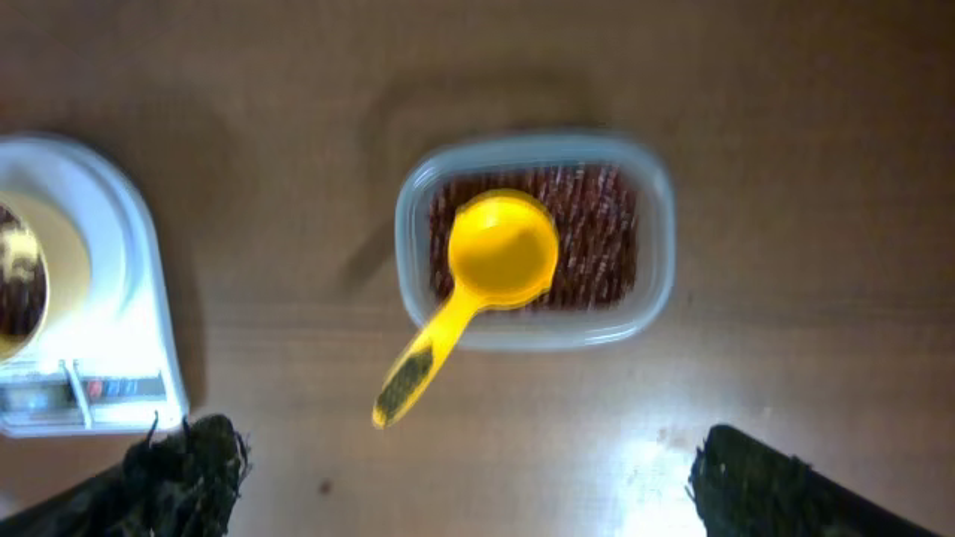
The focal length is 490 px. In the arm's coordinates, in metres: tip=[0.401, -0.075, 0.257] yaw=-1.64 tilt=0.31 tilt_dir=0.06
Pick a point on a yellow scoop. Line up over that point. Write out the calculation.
Yellow scoop: at (502, 246)
Going straight down, the gripper lands at: (488, 288)
Error right in the image ≈ 0.008 m
Error up in the image ≈ 0.024 m
Image right, in the arm's axes = (cos(yaw), sin(yaw)) = (cos(-1.64), sin(-1.64)) = (-0.069, -0.998)
Image up, in the arm's axes = (-sin(yaw), cos(yaw)) = (0.998, -0.069)
Move = error right * image right + error up * image up = 0.008 * (-0.069, -0.998) + 0.024 * (0.998, -0.069) = (0.023, -0.010) m
Goal = tip + move = (0.401, -0.075) + (0.023, -0.010) = (0.424, -0.085) m
Distance to move = sqrt(0.023^2 + (-0.010)^2) = 0.025 m
Lined up before the move (within 0.02 m)? 0.025 >= 0.02, so no
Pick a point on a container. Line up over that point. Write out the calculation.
Container: at (542, 330)
Going straight down, the gripper lands at: (488, 288)
Error right in the image ≈ 0.033 m
Error up in the image ≈ -0.026 m
Image right, in the arm's axes = (cos(yaw), sin(yaw)) = (cos(-1.64), sin(-1.64)) = (-0.069, -0.998)
Image up, in the arm's axes = (-sin(yaw), cos(yaw)) = (0.998, -0.069)
Move = error right * image right + error up * image up = 0.033 * (-0.069, -0.998) + (-0.026) * (0.998, -0.069) = (-0.028, -0.031) m
Goal = tip + move = (0.401, -0.075) + (-0.028, -0.031) = (0.373, -0.106) m
Distance to move = sqrt((-0.028)^2 + (-0.031)^2) = 0.042 m
Lined up before the move (within 0.02 m)? 0.042 >= 0.02, so no
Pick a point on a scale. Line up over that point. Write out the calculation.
Scale: at (91, 381)
Going straight down, the gripper lands at: (488, 288)
Error right in the image ≈ -0.303 m
Error up in the image ≈ -0.086 m
Image right, in the arm's axes = (cos(yaw), sin(yaw)) = (cos(-1.64), sin(-1.64)) = (-0.069, -0.998)
Image up, in the arm's axes = (-sin(yaw), cos(yaw)) = (0.998, -0.069)
Move = error right * image right + error up * image up = -0.303 * (-0.069, -0.998) + (-0.086) * (0.998, -0.069) = (-0.065, 0.308) m
Goal = tip + move = (0.401, -0.075) + (-0.065, 0.308) = (0.336, 0.233) m
Distance to move = sqrt((-0.065)^2 + 0.308^2) = 0.315 m
Lined up before the move (within 0.02 m)? 0.315 >= 0.02, so no
